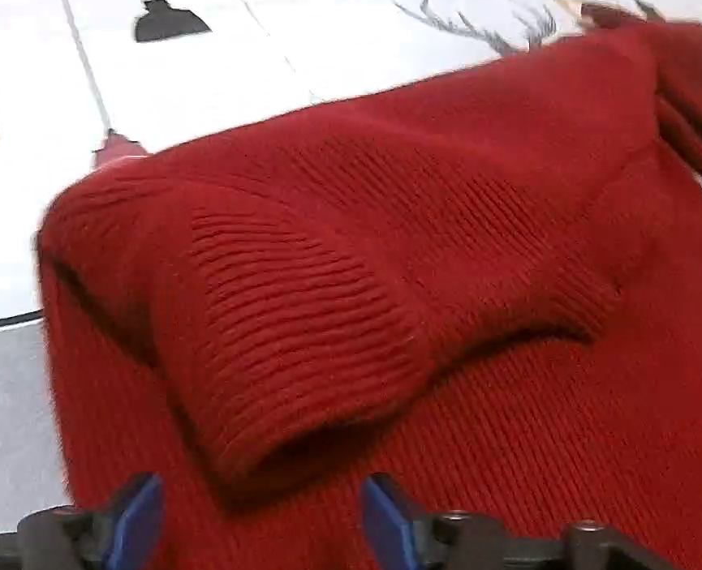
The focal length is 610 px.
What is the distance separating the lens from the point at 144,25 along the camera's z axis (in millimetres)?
412

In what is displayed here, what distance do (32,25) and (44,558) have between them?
452 mm

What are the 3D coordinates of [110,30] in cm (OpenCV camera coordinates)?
(-17.4, -19.8, 40.3)

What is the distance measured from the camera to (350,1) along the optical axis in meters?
0.483

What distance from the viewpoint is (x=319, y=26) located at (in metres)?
0.450

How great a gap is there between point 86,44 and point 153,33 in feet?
0.167

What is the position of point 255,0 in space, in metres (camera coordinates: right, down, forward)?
(-0.072, -0.238, 0.457)

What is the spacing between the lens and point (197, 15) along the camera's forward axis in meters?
0.432

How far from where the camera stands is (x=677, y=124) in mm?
430

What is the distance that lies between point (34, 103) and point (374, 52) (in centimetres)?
25.1

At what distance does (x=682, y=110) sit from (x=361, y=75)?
270 mm

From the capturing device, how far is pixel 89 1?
16.68 inches

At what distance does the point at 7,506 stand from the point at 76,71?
293 millimetres

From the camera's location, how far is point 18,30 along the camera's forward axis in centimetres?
38.9

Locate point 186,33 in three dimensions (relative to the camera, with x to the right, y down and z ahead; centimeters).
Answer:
(-11.7, -19.1, 41.5)

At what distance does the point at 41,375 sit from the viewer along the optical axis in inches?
9.72

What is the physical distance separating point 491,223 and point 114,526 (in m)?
0.181

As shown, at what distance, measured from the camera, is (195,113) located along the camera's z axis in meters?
0.364
